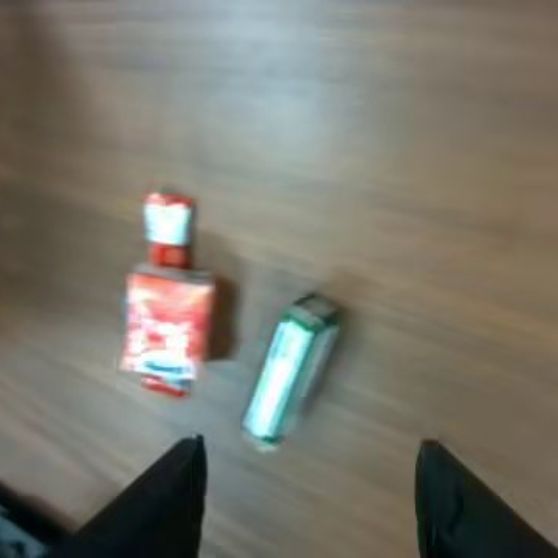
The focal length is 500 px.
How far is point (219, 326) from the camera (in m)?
0.35
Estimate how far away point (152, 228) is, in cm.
34.8
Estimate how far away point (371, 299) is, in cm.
29.7
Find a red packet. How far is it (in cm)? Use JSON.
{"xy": [171, 293], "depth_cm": 31.9}
